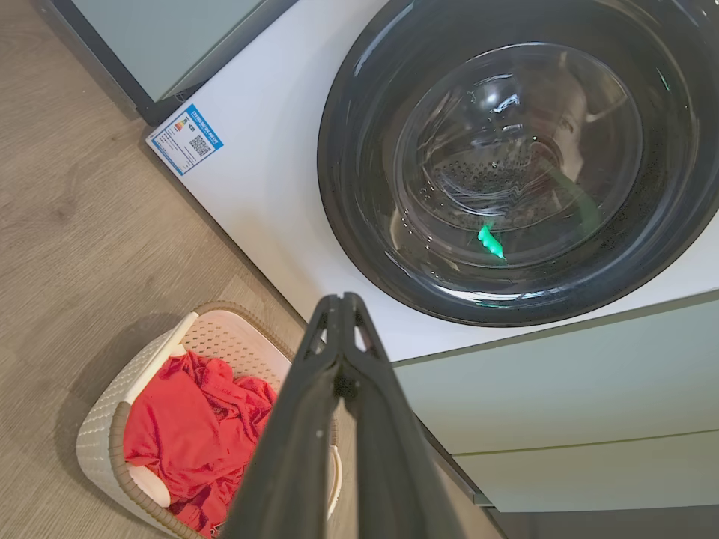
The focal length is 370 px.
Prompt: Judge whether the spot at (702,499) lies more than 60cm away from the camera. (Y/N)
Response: Y

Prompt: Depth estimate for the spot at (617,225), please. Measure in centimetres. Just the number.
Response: 47.1

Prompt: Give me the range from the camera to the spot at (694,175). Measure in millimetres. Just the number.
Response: 402

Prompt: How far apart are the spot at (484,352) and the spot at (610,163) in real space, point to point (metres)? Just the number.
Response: 0.400

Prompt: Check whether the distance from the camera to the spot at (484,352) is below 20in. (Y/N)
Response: N

